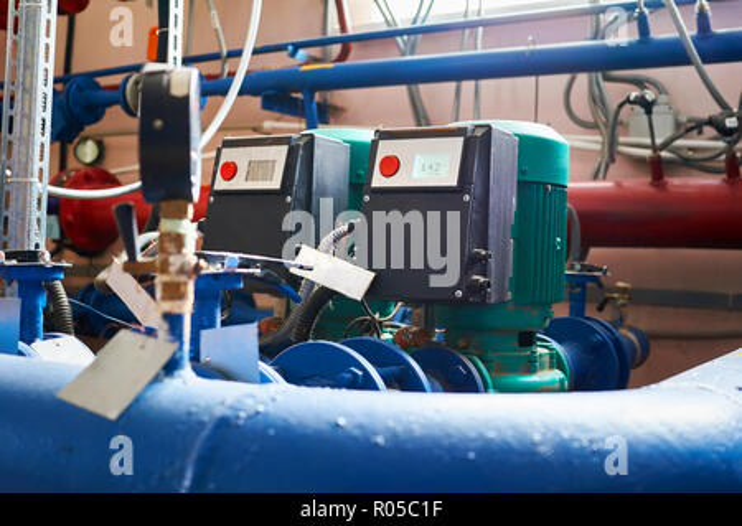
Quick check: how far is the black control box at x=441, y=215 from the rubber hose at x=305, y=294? 0.28 m
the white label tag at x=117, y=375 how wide 0.07 m
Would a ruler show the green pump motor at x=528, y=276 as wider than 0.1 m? Yep
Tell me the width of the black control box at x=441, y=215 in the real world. 0.26 m
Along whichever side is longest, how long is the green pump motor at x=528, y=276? 0.51 m
